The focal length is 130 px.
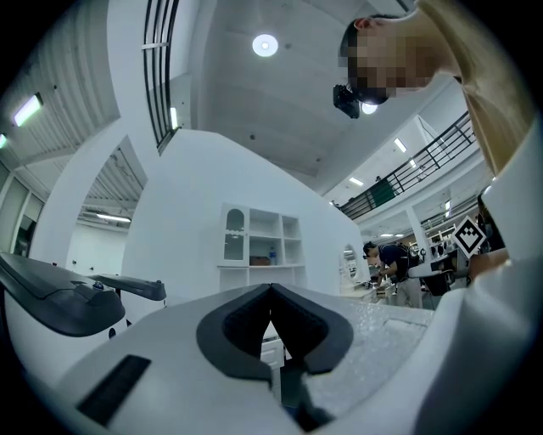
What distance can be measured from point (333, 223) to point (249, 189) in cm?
176.2

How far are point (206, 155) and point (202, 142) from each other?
1.386 feet

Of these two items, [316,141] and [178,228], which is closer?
[178,228]

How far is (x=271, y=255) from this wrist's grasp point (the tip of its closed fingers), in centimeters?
148.5

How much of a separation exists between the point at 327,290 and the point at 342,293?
347mm

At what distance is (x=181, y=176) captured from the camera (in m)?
1.646

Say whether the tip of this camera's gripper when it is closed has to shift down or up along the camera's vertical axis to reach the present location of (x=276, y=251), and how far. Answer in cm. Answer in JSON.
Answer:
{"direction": "down", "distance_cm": 34.1}

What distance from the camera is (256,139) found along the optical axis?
5067 mm

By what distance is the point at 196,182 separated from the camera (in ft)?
5.595

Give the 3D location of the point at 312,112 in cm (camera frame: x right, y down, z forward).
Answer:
(162.9, -418.5, 407.1)

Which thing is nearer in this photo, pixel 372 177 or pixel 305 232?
pixel 305 232

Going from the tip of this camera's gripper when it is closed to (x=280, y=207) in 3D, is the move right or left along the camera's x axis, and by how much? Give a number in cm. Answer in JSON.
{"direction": "right", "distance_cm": 14.3}

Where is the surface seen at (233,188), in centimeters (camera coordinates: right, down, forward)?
(-57.6, -47.5, 190.6)

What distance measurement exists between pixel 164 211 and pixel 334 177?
684.8 centimetres

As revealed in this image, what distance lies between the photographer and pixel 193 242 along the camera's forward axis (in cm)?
137.6

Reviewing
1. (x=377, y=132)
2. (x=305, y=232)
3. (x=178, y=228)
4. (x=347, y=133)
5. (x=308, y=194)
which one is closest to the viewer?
(x=178, y=228)

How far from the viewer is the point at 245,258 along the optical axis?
1208 millimetres

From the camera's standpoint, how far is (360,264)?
2.258m

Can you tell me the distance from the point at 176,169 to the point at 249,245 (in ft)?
5.364

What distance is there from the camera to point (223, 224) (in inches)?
49.49

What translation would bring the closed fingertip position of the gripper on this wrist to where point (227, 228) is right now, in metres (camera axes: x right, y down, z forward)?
(-0.455, 0.041, 1.176)

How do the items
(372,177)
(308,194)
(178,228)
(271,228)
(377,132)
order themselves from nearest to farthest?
(178,228) < (271,228) < (308,194) < (377,132) < (372,177)

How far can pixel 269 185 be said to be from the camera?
2.203m

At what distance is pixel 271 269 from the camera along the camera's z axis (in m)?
1.579

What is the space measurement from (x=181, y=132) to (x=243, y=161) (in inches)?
57.20

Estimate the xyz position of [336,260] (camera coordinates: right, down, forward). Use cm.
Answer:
(115.8, 73.5, 208.2)

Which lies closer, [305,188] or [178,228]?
[178,228]
